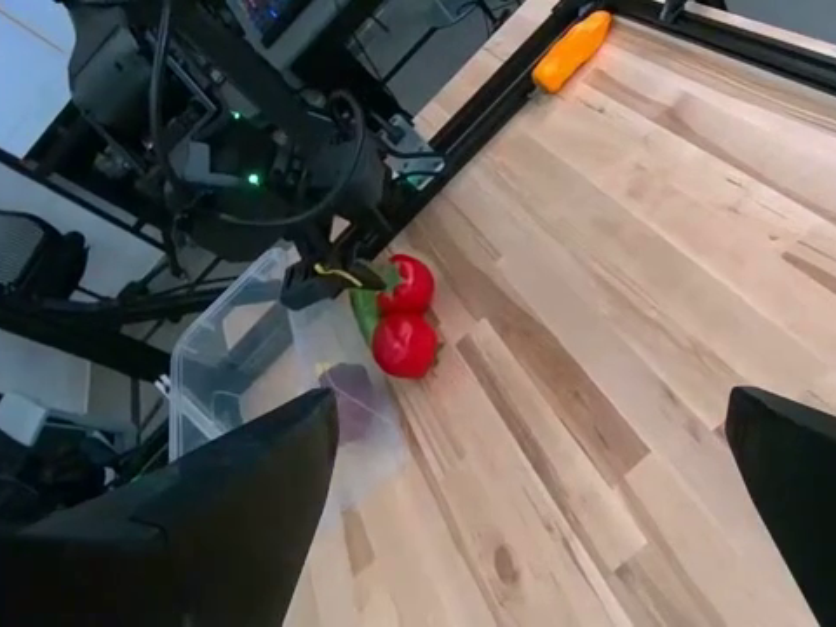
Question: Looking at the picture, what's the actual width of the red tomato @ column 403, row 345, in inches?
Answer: Approximately 2.6 inches.

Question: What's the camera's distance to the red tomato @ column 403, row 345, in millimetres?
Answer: Looks like 578 millimetres.

